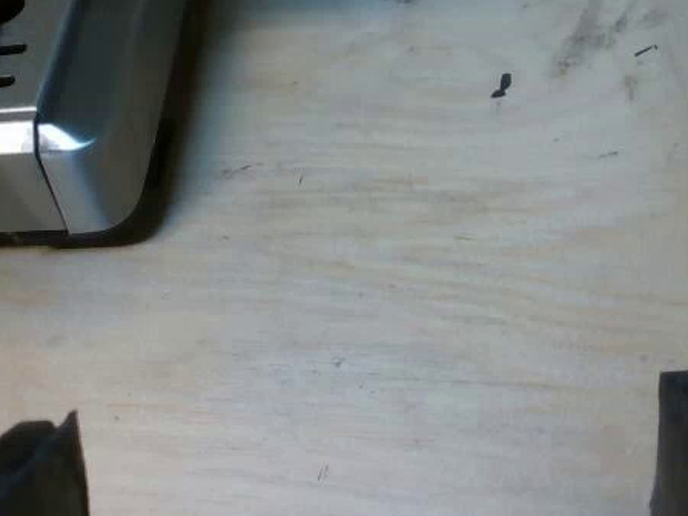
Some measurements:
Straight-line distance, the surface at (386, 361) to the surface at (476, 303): 4 cm.
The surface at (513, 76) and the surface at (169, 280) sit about 16 cm from each other.
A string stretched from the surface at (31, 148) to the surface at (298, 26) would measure 14 cm.
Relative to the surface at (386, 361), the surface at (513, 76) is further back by 6 cm.
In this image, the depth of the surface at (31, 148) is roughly 32 cm.
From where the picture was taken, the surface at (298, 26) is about 41 cm away.
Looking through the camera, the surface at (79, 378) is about 33 cm away.
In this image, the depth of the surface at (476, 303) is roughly 32 cm.
